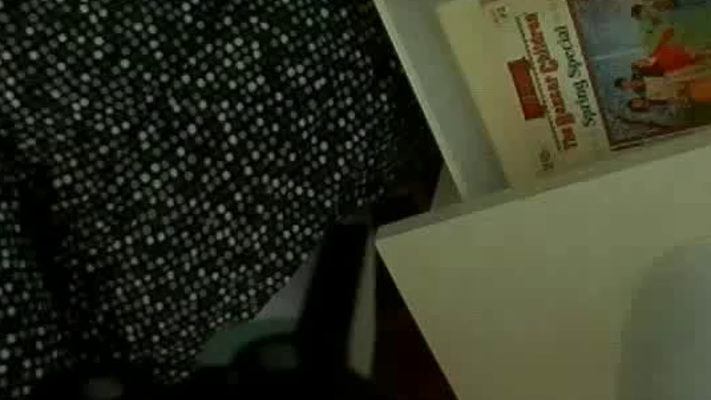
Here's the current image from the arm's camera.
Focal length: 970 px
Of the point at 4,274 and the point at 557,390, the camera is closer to the point at 4,274.
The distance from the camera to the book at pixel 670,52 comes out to 605mm.
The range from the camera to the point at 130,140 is 565mm.
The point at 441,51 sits 632mm from the camera.
